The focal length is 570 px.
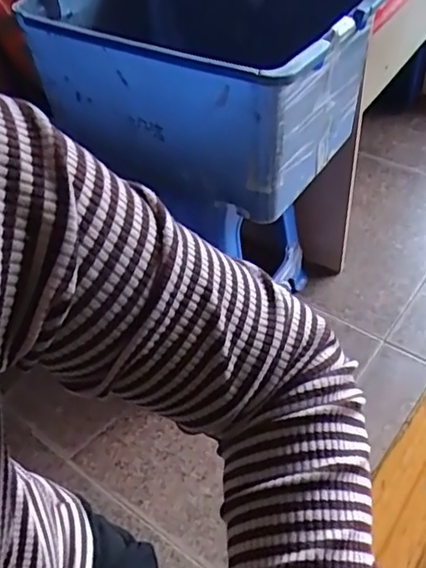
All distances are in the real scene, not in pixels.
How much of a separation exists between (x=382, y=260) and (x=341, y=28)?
0.734 m

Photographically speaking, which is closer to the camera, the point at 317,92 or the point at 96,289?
the point at 96,289

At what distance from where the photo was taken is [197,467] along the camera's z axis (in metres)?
1.132

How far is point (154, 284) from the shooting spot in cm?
23.2

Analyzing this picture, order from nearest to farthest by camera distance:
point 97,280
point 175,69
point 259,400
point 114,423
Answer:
point 97,280 < point 259,400 < point 175,69 < point 114,423

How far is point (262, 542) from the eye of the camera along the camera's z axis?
26.2 centimetres

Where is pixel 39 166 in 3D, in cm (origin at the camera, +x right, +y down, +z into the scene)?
(-6.0, -4.1, 19.9)

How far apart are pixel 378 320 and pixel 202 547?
0.644 m

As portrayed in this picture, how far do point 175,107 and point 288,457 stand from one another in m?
0.687

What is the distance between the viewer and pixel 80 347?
0.232m

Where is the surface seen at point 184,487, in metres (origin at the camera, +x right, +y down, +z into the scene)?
(-0.054, 0.391, 1.111)

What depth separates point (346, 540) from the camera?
0.252 m

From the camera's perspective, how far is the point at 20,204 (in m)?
0.193

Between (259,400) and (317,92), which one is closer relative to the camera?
(259,400)

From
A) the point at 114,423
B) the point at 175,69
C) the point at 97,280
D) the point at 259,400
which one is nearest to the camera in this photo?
the point at 97,280

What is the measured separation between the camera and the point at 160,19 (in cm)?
110.6

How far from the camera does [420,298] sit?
54.38 inches

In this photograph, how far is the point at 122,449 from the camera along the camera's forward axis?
1.175 metres

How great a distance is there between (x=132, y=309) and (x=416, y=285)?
125.5 cm

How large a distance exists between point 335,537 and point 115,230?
6.40 inches

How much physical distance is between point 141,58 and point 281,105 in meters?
0.224

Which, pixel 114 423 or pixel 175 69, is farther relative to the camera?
pixel 114 423

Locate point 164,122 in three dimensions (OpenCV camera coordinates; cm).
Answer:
(-7.5, -25.2, 89.5)
